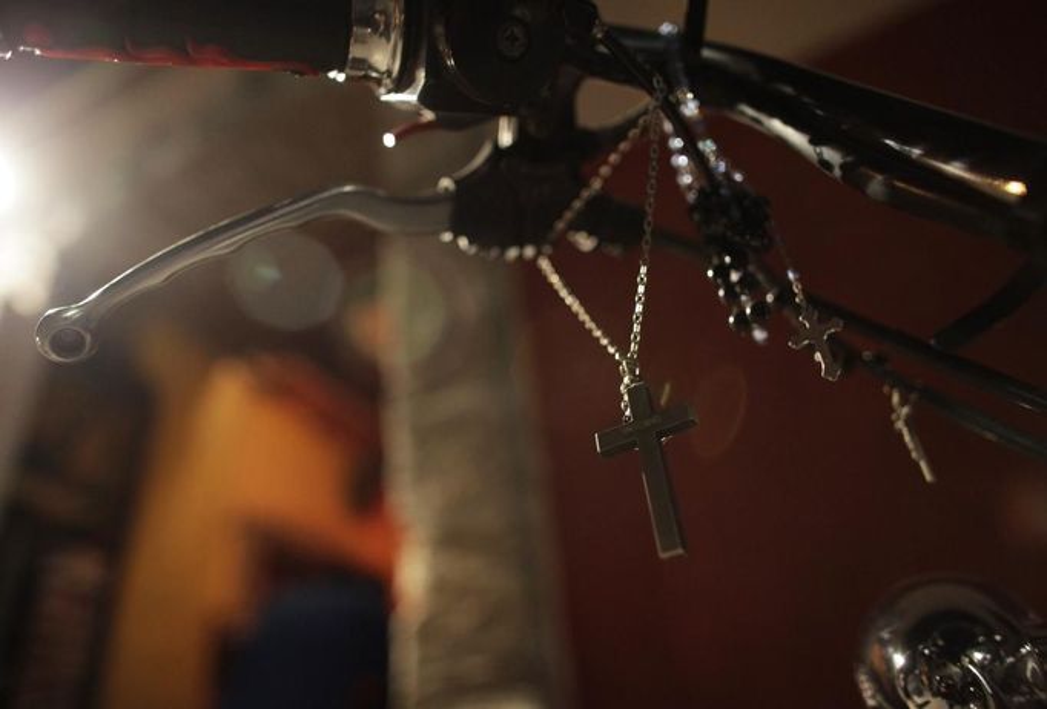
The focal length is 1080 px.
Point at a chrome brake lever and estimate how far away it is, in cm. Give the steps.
Pixel: (224, 241)
Endpoints: (37, 327), (449, 192)
Apparent size = √((449 - 37)² + (327 - 192)²) = 434 px
Actual size ≈ 10.7 cm
Depth = focal length · actual size / apparent size = 1080 · 10.7 / 434 = 26.6 cm
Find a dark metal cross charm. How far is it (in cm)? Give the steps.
Pixel: (651, 461)
Endpoints: (636, 384), (671, 556)
Apparent size = √((671 - 636)² + (556 - 384)²) = 176 px
Actual size ≈ 4.2 cm
Depth = focal length · actual size / apparent size = 1080 · 4.2 / 176 = 25.8 cm
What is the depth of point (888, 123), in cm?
27.3
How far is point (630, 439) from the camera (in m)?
0.264
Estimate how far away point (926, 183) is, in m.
0.263
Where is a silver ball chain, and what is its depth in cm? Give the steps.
Pixel: (647, 240)
Endpoints: (625, 418), (656, 77)
Apparent size = √((656 - 625)² + (418 - 77)²) = 342 px
Actual size ≈ 9.7 cm
Depth = focal length · actual size / apparent size = 1080 · 9.7 / 342 = 30.6 cm
